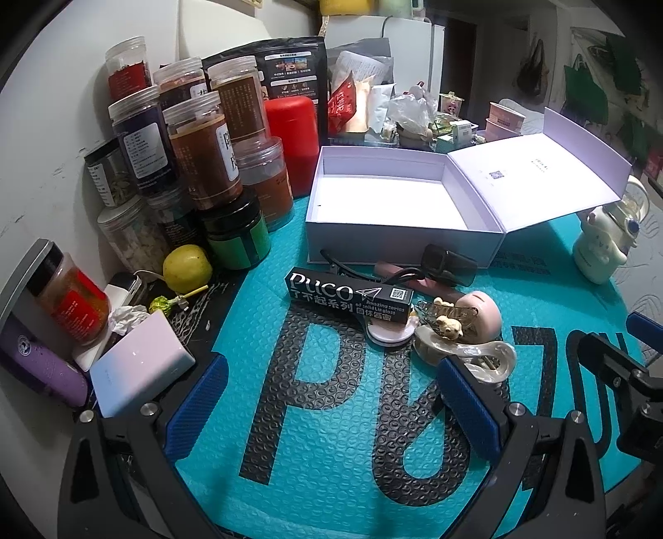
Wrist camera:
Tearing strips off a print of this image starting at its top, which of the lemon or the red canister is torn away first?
the red canister
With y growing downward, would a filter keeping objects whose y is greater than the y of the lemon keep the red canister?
no
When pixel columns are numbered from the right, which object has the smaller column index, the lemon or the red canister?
the red canister
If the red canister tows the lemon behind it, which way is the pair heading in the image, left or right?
right
